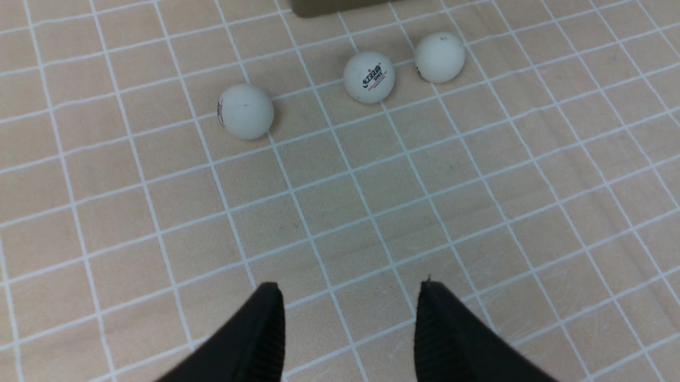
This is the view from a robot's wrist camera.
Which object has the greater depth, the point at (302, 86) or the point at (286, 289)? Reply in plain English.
Of the point at (302, 86) and the point at (286, 289), the camera is farther from the point at (302, 86).
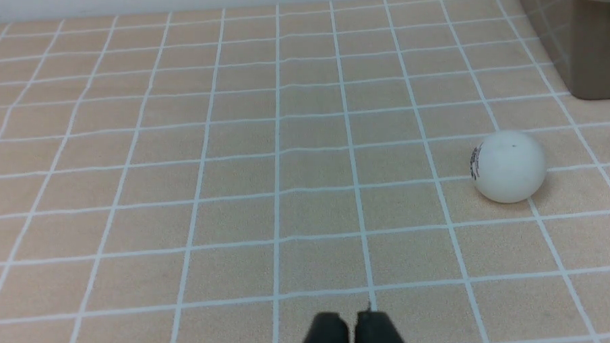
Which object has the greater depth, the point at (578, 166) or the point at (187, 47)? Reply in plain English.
Of the point at (578, 166) and the point at (187, 47), the camera is farther from the point at (187, 47).
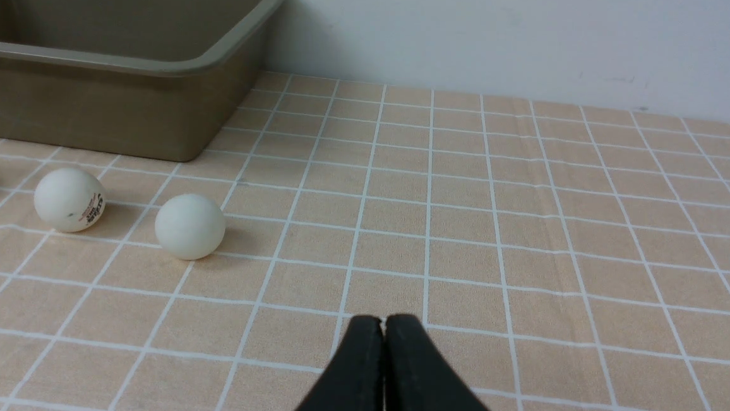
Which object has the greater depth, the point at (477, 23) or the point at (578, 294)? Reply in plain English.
Of the point at (477, 23) and the point at (578, 294), the camera is farther from the point at (477, 23).
